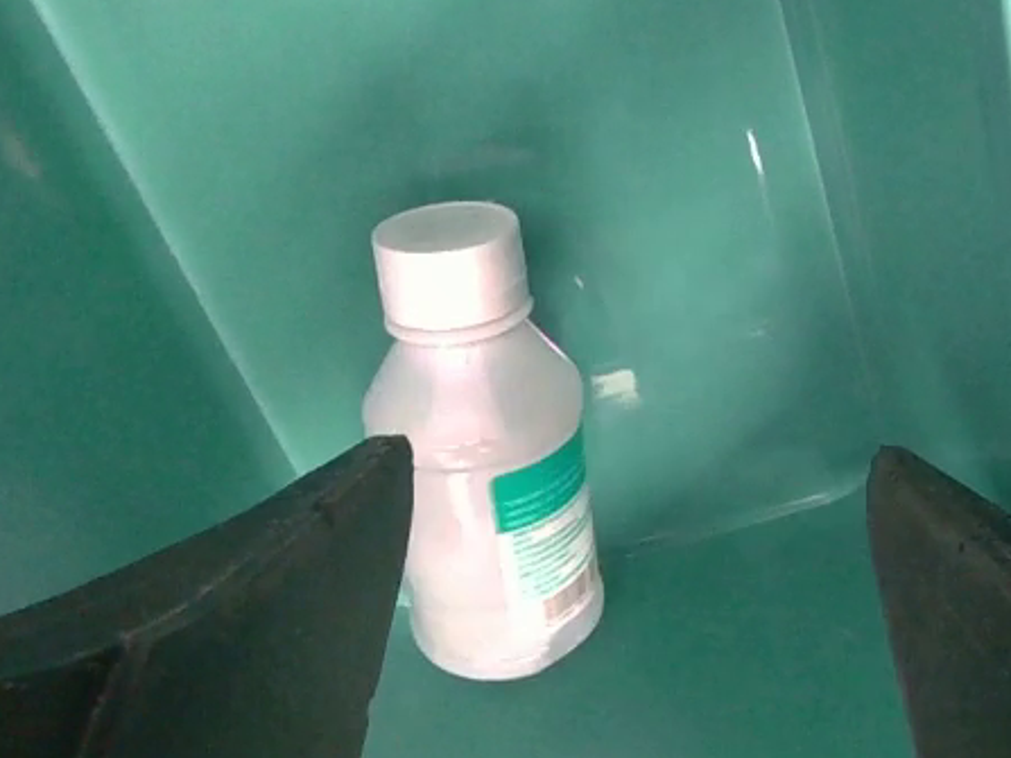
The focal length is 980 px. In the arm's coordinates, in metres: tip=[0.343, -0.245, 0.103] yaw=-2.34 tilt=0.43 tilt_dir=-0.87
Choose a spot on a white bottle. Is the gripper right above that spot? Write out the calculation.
White bottle: at (478, 388)
Going straight down, the gripper lands at: (622, 271)
Error right in the picture ≈ -0.026 m
Error up in the picture ≈ 0.001 m
Picture right, in the arm's axes = (cos(yaw), sin(yaw)) = (cos(-2.34), sin(-2.34)) = (-0.696, -0.718)
Picture up, in the arm's axes = (-sin(yaw), cos(yaw)) = (0.718, -0.696)
Move = error right * picture right + error up * picture up = -0.026 * (-0.696, -0.718) + 0.001 * (0.718, -0.696) = (0.019, 0.018) m
Target = tip + move = (0.343, -0.245) + (0.019, 0.018) = (0.362, -0.227) m
Distance to move = sqrt(0.019^2 + 0.018^2) = 0.026 m
Lined up (within 0.02 m)? 0.026 >= 0.02, so no
